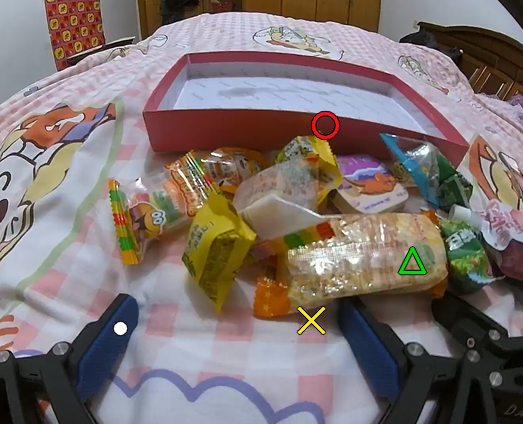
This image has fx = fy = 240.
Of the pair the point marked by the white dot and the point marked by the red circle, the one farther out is the point marked by the red circle.
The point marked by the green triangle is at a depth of 9.3 cm.
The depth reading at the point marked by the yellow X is 9.0 cm.
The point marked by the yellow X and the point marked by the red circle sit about 11.6 cm from each other.
